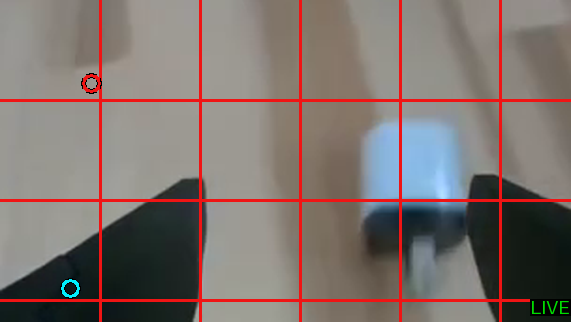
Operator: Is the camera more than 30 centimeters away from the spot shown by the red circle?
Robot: No.
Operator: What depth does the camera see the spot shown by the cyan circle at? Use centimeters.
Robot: 6.7
